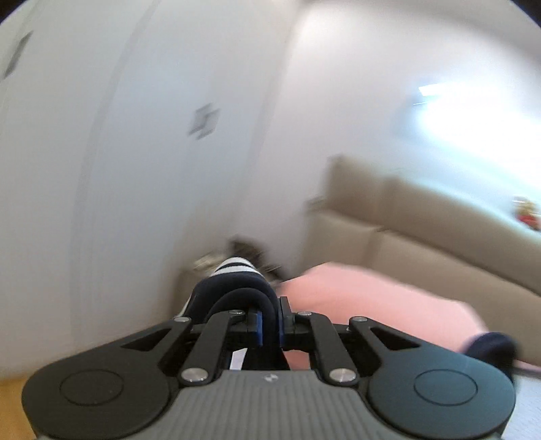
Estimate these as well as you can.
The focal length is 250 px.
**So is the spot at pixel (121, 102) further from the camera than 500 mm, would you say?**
yes

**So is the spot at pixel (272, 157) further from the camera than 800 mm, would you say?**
yes

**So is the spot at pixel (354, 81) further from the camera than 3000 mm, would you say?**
no

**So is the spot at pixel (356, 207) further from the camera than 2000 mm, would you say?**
no

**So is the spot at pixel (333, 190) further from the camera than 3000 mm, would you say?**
no

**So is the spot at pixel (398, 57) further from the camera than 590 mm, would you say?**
yes

